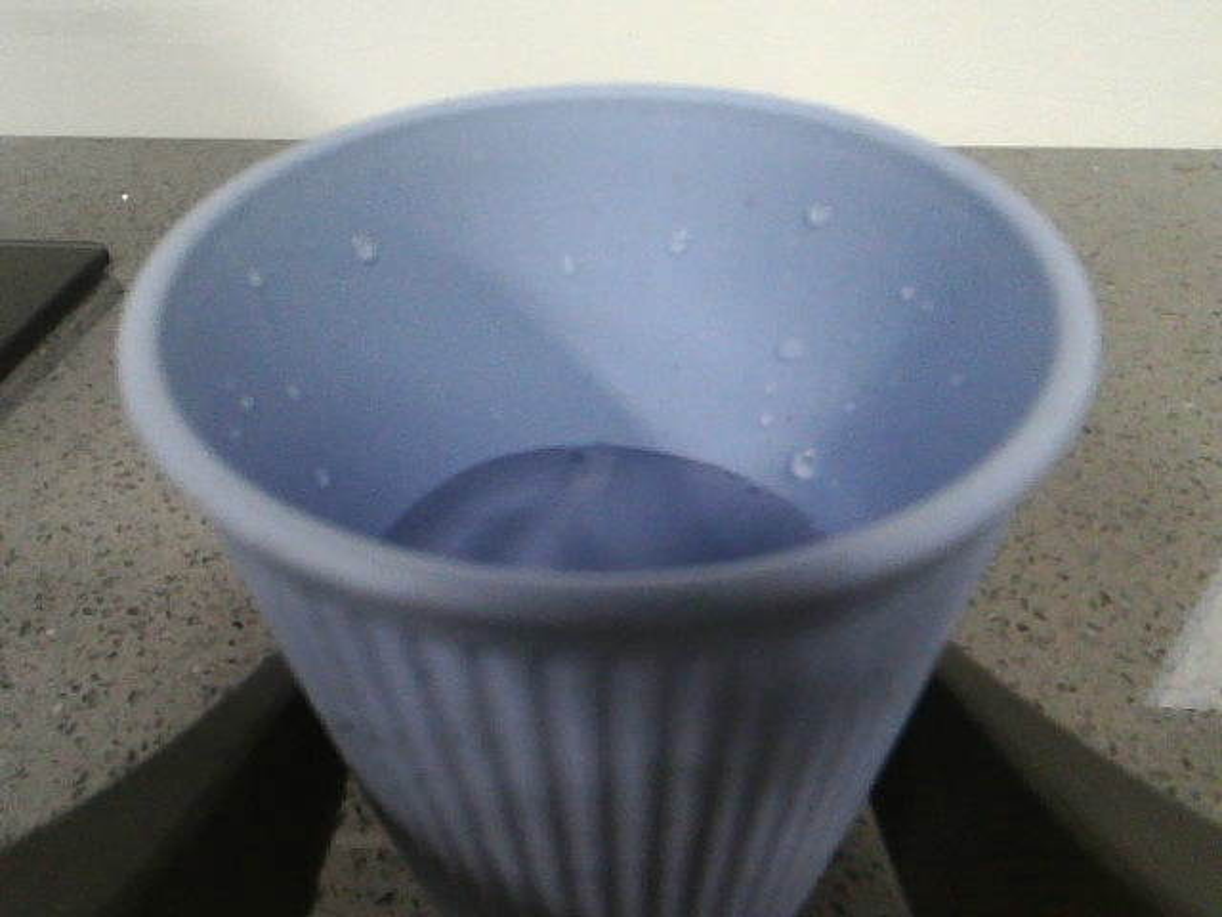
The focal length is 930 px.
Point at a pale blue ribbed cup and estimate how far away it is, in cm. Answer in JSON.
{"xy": [787, 295], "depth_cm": 11.7}
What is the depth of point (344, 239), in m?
0.11
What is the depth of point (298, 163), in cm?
10.3
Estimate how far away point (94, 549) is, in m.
0.20
